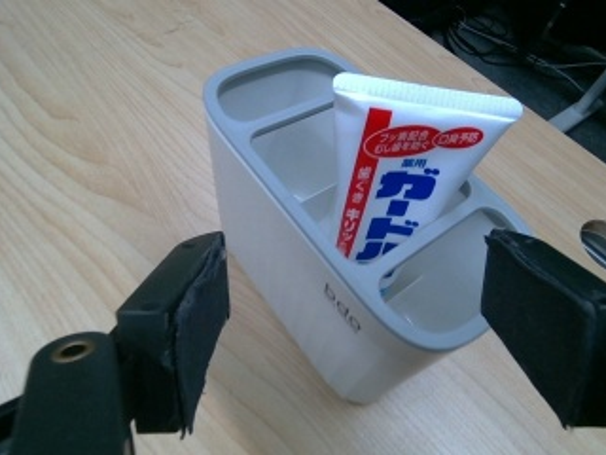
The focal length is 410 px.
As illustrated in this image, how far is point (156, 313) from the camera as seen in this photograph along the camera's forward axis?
0.213 ft

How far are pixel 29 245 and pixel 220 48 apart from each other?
0.758ft

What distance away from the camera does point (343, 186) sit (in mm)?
142

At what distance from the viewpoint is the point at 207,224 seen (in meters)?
0.27

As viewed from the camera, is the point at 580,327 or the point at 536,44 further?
the point at 536,44

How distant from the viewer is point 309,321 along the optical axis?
0.627 ft

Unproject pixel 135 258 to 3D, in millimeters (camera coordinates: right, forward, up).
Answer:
(-101, 255, -19)

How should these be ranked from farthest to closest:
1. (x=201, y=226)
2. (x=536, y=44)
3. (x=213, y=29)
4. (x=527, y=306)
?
(x=536, y=44) → (x=213, y=29) → (x=201, y=226) → (x=527, y=306)

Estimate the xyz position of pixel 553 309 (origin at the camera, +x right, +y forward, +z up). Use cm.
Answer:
(4.5, 7.1, -1.5)

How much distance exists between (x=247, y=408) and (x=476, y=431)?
125mm

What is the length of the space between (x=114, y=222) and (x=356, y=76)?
0.672ft

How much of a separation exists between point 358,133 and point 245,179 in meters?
0.06

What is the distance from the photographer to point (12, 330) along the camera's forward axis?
0.735 feet

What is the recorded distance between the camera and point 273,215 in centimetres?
16.1

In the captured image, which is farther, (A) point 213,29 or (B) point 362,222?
(A) point 213,29

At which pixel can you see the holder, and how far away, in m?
(302, 247), 0.151 m

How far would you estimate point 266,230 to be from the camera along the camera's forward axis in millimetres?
178

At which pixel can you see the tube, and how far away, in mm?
(406, 190), 142 mm

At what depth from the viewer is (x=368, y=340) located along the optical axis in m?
0.15
